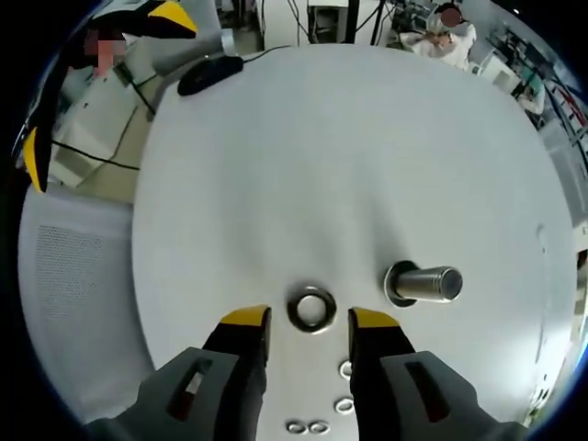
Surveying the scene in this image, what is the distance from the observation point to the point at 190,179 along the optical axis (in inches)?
6.65

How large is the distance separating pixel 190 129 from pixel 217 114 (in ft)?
0.12

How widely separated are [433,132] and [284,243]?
21.8cm

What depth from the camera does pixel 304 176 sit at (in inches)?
6.47

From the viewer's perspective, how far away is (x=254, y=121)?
7.29 inches

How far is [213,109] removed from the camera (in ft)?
0.64

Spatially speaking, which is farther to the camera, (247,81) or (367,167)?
(247,81)

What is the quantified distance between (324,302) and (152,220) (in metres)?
0.19

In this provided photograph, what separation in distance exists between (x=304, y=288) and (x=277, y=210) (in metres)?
0.07

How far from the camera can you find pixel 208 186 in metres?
0.17

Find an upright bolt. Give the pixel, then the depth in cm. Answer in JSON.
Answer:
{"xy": [424, 284], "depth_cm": 8.8}

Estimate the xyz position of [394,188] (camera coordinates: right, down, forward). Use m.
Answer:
(0.083, -0.033, 0.160)

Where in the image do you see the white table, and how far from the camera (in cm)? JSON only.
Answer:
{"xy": [322, 138], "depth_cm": 17.6}

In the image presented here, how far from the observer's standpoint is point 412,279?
10.3 centimetres

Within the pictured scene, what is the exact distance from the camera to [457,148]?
174 mm

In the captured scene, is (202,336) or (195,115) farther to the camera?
(195,115)

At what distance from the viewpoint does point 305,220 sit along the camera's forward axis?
0.15m

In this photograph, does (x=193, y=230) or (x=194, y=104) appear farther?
(x=194, y=104)

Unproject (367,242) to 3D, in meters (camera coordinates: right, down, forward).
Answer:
(0.052, 0.013, 0.148)
